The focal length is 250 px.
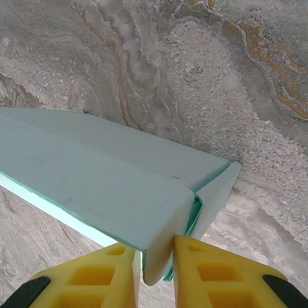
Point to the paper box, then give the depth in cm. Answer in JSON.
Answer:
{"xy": [76, 174], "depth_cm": 9.4}

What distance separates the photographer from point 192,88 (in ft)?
0.653

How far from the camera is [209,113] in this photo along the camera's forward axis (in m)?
0.195

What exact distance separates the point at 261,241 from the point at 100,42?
0.718ft

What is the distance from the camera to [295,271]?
0.585ft

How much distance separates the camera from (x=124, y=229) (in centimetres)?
7.3

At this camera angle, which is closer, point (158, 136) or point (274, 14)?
point (274, 14)

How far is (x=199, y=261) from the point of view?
2.80 inches

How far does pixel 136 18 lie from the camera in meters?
0.214

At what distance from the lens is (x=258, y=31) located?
17.5 cm

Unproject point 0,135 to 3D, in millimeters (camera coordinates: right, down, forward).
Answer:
(-71, -9, 114)

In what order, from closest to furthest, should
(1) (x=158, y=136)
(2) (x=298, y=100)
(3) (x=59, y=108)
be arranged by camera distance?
(2) (x=298, y=100)
(1) (x=158, y=136)
(3) (x=59, y=108)

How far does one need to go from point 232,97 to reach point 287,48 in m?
0.047

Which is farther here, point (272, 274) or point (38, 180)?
point (38, 180)

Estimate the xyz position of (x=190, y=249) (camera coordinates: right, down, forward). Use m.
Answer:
(0.012, 0.031, 0.080)

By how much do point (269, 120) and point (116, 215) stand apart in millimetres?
143

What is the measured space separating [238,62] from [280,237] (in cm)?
13.1

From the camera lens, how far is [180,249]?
0.078 m
